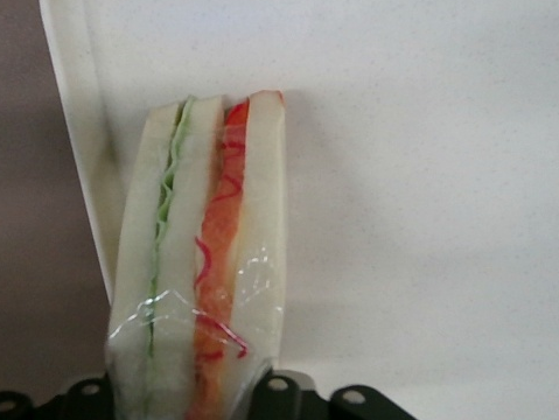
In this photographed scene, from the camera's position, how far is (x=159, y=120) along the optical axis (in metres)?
0.15

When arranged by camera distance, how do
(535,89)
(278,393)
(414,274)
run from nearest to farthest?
(278,393) → (535,89) → (414,274)

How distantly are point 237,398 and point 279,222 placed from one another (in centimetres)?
4.9

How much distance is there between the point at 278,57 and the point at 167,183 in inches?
2.53

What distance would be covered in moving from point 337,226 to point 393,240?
2.3cm

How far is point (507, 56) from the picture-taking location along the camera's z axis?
16.2 centimetres

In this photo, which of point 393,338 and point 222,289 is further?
point 393,338

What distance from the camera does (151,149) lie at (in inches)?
5.63

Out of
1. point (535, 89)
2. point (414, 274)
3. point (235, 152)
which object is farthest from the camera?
point (414, 274)

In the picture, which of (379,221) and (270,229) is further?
(379,221)

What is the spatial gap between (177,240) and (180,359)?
3.2 cm

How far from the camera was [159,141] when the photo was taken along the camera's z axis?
144mm

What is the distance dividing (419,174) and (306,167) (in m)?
0.04

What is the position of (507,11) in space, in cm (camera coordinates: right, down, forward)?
(7.7, -6.8, 15.7)

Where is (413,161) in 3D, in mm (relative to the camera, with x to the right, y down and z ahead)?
(51, -19, 175)

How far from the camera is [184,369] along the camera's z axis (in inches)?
4.45

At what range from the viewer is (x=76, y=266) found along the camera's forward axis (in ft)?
0.65

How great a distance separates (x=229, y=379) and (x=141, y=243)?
45mm

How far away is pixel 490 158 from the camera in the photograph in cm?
17.4

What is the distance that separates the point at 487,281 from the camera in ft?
0.62

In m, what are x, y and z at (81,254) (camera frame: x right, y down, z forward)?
(-0.088, 0.020, 0.195)

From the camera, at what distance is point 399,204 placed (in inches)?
7.12

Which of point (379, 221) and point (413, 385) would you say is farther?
point (413, 385)
